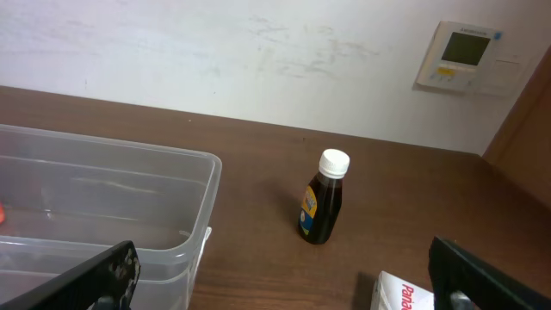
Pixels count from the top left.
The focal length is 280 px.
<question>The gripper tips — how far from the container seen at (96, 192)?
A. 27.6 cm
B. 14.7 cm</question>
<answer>A. 27.6 cm</answer>
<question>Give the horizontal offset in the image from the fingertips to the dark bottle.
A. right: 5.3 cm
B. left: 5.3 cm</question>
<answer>A. right: 5.3 cm</answer>
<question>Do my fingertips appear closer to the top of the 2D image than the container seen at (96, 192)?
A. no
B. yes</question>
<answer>A. no</answer>
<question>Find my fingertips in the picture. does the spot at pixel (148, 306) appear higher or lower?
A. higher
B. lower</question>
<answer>B. lower</answer>
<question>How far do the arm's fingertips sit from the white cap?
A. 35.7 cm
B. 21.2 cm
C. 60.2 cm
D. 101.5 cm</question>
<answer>B. 21.2 cm</answer>
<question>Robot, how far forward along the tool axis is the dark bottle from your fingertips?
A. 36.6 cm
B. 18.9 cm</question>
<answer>B. 18.9 cm</answer>
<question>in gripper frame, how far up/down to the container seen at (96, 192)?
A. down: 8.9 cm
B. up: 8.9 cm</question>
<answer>A. down: 8.9 cm</answer>
